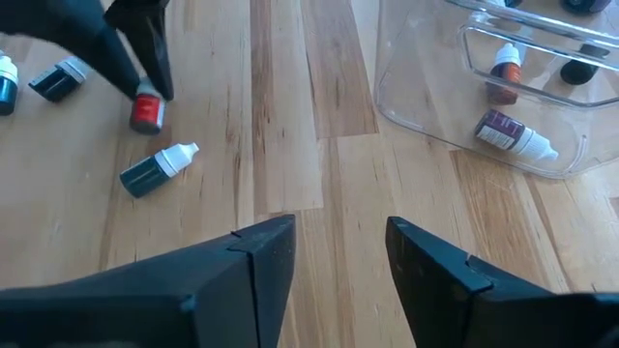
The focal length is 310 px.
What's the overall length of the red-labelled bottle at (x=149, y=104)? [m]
0.033 meters

